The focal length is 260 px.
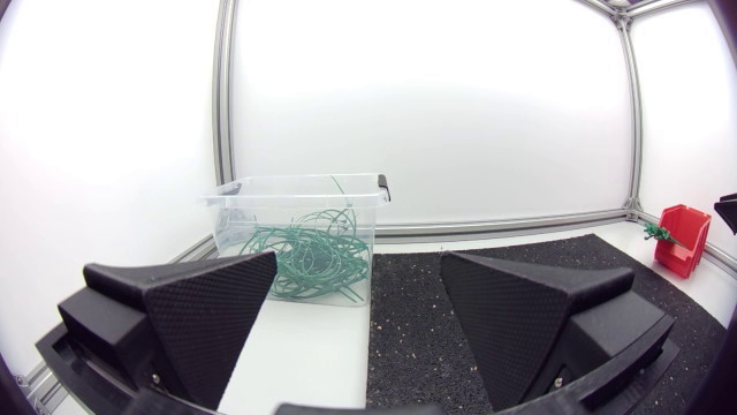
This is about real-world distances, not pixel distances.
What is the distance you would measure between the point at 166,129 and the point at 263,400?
0.48 m

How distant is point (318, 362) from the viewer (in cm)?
25.0

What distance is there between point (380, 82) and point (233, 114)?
0.38 metres

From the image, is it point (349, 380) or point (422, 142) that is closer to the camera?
point (349, 380)

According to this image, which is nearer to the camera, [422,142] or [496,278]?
[496,278]

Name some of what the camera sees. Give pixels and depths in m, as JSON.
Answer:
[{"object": "bin", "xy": [302, 235], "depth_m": 0.334}]

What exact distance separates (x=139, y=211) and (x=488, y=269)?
49.0 cm

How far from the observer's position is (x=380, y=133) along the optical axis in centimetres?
59.6

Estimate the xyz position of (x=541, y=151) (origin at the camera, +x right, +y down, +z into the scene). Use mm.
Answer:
(497, -99, 575)

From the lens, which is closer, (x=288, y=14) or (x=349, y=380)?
(x=349, y=380)

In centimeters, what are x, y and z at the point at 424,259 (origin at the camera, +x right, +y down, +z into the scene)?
(12.9, 13.9, 48.1)

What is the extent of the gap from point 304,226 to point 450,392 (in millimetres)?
262

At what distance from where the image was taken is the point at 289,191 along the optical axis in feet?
1.62

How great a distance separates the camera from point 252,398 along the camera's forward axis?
187 mm

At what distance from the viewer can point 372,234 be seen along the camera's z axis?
0.33 metres

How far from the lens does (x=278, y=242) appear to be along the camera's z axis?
13.51 inches

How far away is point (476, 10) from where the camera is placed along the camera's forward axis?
51.4 centimetres

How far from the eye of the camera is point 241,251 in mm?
353
